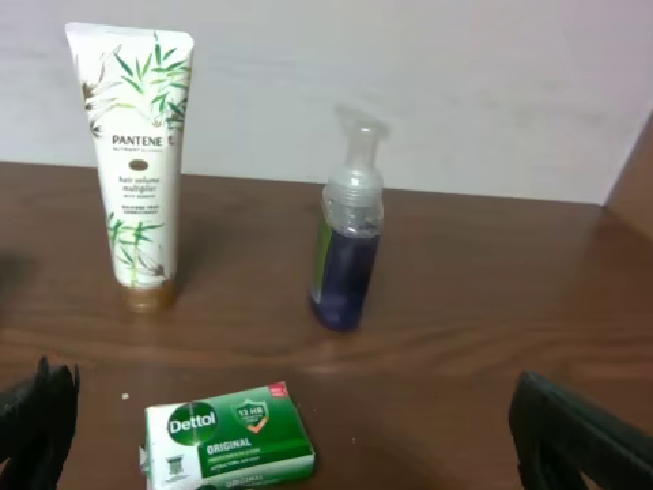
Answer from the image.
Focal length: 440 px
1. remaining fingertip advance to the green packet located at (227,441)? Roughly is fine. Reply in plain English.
Along the gripper's pointing direction, the green packet located at (227,441) lies ahead of the fingertips by 10 centimeters.
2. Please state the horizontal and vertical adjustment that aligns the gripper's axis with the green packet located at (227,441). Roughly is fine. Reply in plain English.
The in-plane displacement from the gripper axis to the green packet located at (227,441) amounts to 3 centimeters left and 12 centimeters down.
